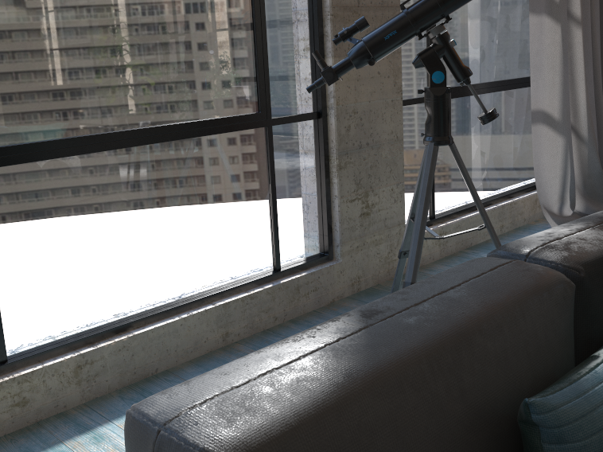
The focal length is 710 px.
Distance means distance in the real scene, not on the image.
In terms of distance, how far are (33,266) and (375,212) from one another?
1.58 metres

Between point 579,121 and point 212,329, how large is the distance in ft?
8.24

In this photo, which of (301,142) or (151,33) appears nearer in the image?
(151,33)

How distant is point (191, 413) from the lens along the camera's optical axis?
2.60ft

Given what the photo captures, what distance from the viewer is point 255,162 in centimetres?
277

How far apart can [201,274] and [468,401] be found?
1788 mm

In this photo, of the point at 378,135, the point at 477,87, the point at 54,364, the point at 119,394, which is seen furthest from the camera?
the point at 477,87

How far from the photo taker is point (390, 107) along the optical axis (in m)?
3.20

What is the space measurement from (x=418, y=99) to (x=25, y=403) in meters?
2.24

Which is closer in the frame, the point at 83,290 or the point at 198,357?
the point at 83,290

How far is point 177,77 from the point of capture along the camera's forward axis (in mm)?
2456

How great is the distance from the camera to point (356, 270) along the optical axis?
3.18 meters

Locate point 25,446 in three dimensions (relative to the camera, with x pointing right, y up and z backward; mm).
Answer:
(-803, -642, -2052)

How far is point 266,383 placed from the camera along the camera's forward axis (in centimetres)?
85

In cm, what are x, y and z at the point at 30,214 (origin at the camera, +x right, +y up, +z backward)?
(-84, 4, -215)

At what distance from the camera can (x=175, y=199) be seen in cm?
252

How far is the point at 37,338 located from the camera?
7.31 feet

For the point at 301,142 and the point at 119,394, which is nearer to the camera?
the point at 119,394

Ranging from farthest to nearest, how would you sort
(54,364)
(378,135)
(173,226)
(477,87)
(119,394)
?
(477,87) > (378,135) > (173,226) > (119,394) > (54,364)

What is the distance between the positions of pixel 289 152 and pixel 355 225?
0.48m

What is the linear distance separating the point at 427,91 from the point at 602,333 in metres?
1.26

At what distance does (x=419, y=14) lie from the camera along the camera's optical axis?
2314 millimetres

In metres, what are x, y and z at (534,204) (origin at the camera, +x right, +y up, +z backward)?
(1.39, 0.13, -4.27)
